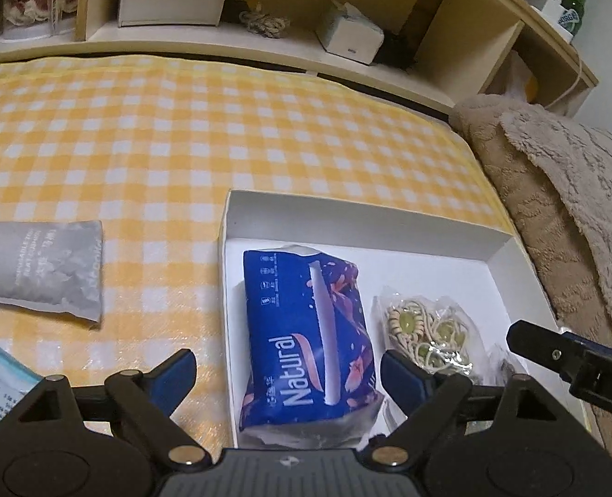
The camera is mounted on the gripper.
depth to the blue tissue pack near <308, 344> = 16.9 cm
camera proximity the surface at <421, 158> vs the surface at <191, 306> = The surface at <191, 306>
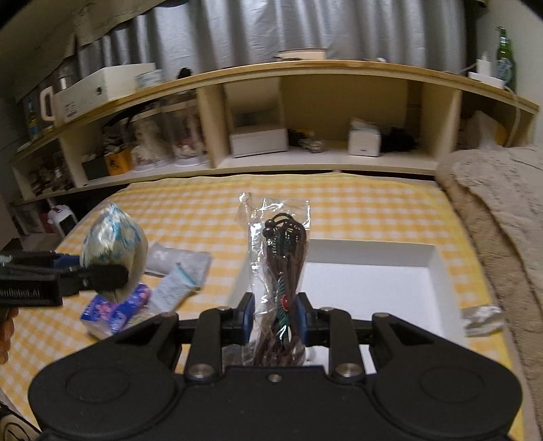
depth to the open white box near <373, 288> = 36.8 cm
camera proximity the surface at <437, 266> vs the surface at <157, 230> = The surface at <437, 266>
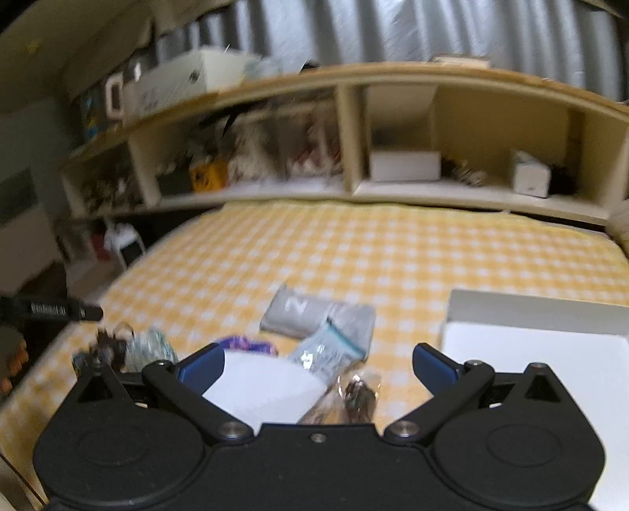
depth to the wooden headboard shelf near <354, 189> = 63.2 cm
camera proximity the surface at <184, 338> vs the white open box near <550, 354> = The white open box near <550, 354>
